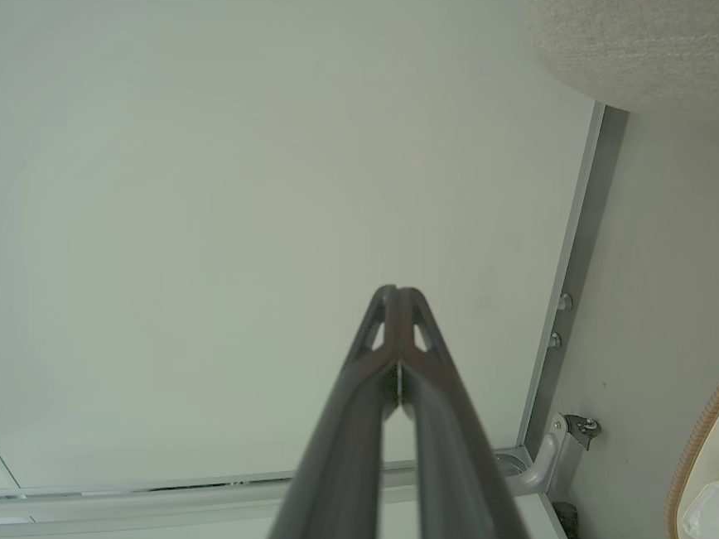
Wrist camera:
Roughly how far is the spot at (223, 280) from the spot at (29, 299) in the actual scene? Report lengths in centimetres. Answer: around 33.0 cm
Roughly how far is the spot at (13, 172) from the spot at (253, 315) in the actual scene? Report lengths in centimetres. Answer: around 41.5 cm
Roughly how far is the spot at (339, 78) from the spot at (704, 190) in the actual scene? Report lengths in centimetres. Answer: around 52.0 cm
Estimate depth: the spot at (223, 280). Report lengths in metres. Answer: around 0.715 m
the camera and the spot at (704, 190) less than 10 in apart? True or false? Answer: false
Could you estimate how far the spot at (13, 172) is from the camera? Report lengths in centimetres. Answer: around 60.9 cm
